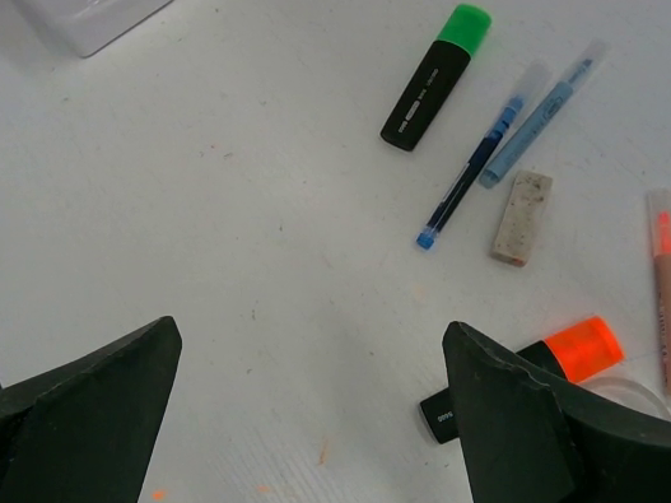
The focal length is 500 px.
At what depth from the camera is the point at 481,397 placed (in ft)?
0.378

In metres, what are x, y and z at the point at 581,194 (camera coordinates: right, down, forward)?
(0.144, -0.033, 0.294)

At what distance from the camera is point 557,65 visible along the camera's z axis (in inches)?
12.78

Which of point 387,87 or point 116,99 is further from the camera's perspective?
point 116,99

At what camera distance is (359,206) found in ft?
1.024

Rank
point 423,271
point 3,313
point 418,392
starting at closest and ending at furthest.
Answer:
1. point 418,392
2. point 423,271
3. point 3,313

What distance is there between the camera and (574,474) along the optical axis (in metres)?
0.072

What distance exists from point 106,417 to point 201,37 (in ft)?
1.120

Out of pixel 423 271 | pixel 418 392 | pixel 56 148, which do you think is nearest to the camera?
pixel 418 392

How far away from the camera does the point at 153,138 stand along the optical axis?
353 mm

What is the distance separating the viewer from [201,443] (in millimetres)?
277

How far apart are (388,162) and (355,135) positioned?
30 mm

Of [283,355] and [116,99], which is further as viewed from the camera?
[116,99]

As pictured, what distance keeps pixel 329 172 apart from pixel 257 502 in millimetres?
200

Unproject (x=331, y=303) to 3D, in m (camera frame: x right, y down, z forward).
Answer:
(-0.002, 0.031, 0.294)

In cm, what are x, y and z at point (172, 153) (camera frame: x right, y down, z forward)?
(-11.3, -6.7, 34.6)

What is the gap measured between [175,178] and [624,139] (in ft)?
0.935

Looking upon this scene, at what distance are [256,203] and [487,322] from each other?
0.160 m

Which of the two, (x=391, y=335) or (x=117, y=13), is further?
(x=117, y=13)

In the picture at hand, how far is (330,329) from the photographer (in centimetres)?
28.9

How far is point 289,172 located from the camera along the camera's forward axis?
1.075ft

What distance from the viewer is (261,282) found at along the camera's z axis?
12.00 inches

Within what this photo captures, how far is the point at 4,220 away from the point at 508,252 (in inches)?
13.32
